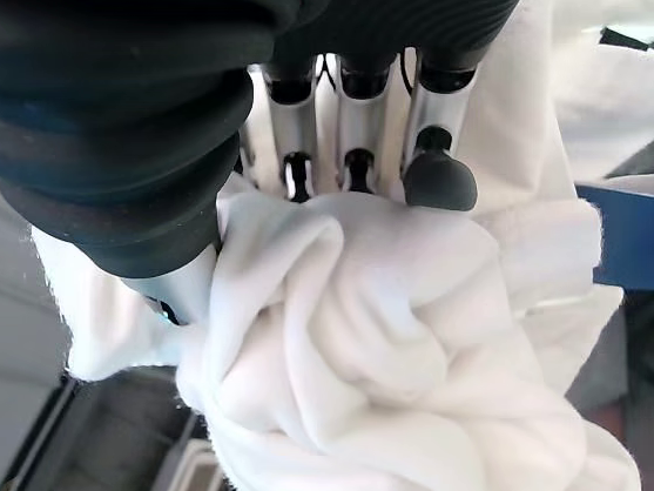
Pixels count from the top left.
Prompt: Let me know the depth of pixel (499,266).
Response: About 5.7 inches

Prompt: Give me the range from the camera to pixel (497,135).
Response: About 6.2 inches

Prompt: Pixel (341,160) or pixel (437,91), which one's closer?
Response: Pixel (437,91)

Prompt: How far is pixel (426,204) from me, looking through this camera?
Response: About 5.2 inches

Prompt: the depth at pixel (248,134)?
Response: About 5.1 inches

Prompt: I need the actual distance from pixel (499,266) to pixel (426,204), not the on-screen one.
Response: About 1.5 inches

Prompt: Depth of pixel (521,377) from the viewer?
Response: About 5.6 inches

Prompt: distance from pixel (248,134) to pixel (497,135)?
Response: About 3.9 inches

